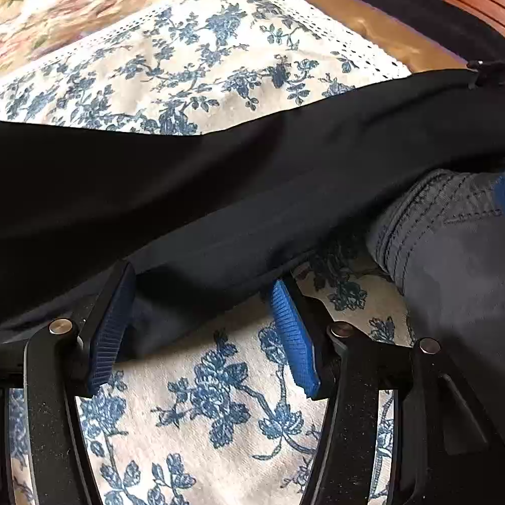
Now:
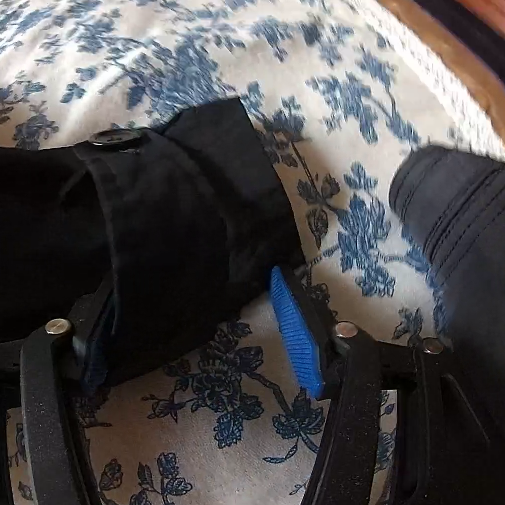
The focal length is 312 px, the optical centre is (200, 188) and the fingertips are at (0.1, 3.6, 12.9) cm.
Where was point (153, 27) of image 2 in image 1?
[141, 98]
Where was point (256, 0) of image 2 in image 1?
[229, 52]
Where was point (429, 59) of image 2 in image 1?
[395, 70]
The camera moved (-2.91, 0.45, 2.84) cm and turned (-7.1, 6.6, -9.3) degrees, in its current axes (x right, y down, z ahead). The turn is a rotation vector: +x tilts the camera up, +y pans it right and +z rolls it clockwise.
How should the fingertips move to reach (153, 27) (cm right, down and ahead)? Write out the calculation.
Same point in image 1: (141, 98)
Lens distortion: too large to triangulate
Depth by eye: about 21.8 cm
Right of the camera: about -3.6 cm
Down from the camera: about -12.6 cm
Offset = (right, down, depth) - fingertips = (-3.6, -12.6, 21.8) - (0.1, 3.6, 12.9) = (-3.7, -16.2, 8.9) cm
Between the fingers? no
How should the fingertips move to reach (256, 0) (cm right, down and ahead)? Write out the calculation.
Same point in image 1: (229, 52)
Lens distortion: too large to triangulate
Depth by eye: about 23.4 cm
Right of the camera: about 4.9 cm
Down from the camera: about -16.4 cm
Offset = (right, down, depth) - fingertips = (4.9, -16.4, 23.4) - (0.1, 3.6, 12.9) = (4.8, -20.0, 10.5) cm
Between the fingers? no
